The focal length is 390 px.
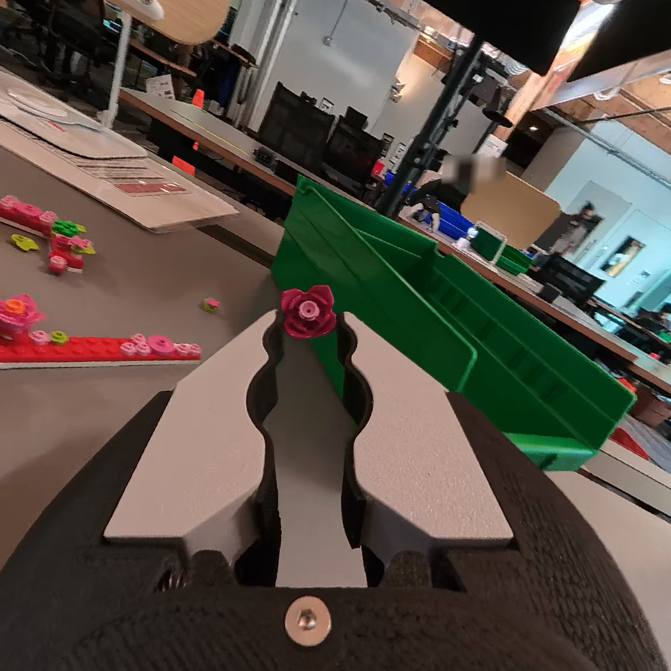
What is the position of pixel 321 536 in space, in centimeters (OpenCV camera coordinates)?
(-0.7, 9.9, 18.7)

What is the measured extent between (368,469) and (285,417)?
0.178 m

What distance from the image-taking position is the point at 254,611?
0.049 meters

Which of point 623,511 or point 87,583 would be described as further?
point 623,511

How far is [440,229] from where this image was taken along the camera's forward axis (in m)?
1.971

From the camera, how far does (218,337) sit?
28.1 cm

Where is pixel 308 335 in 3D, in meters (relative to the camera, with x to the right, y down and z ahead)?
(-0.011, 0.000, 0.147)

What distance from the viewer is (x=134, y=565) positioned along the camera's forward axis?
5.7cm

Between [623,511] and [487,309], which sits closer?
[487,309]

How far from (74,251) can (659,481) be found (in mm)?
823

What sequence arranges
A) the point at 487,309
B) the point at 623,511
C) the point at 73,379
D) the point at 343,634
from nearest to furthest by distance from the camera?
the point at 343,634 → the point at 73,379 → the point at 487,309 → the point at 623,511

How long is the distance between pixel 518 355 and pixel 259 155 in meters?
1.588

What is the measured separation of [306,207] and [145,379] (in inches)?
9.04

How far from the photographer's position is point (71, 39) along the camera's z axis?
327.8 cm

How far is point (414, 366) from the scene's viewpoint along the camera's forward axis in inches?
4.16

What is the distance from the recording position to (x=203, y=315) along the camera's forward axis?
294mm

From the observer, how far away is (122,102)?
170.99 inches
